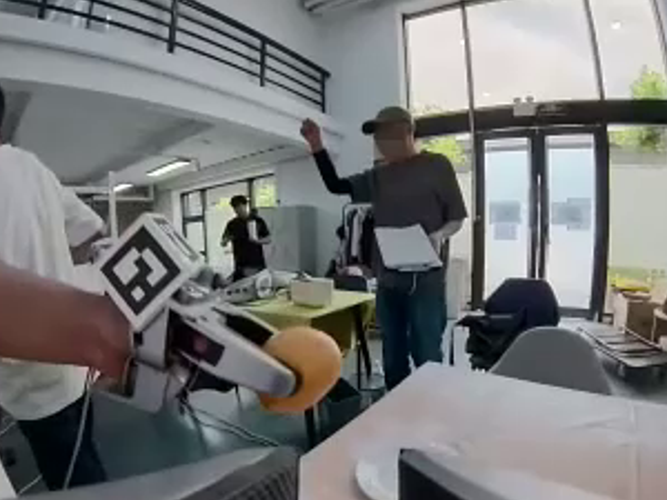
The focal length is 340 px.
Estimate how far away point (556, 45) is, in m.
3.407
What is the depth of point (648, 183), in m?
3.238
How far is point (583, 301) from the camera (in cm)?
382.9
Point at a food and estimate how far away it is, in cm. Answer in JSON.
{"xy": [303, 370], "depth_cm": 26.8}
